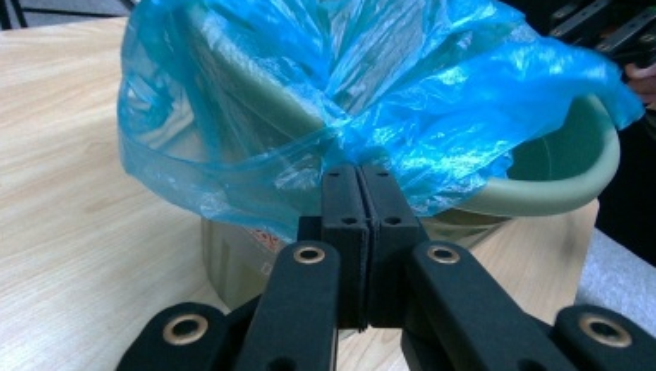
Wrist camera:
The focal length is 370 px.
From where the picture was taken, the surface at x=109, y=287 is about 0.246 m away.
From the viewpoint of this photo, the surface at x=188, y=191 is 0.159 m away.
Relative to the camera, the surface at x=431, y=311 sits at a depth of 0.064 m.
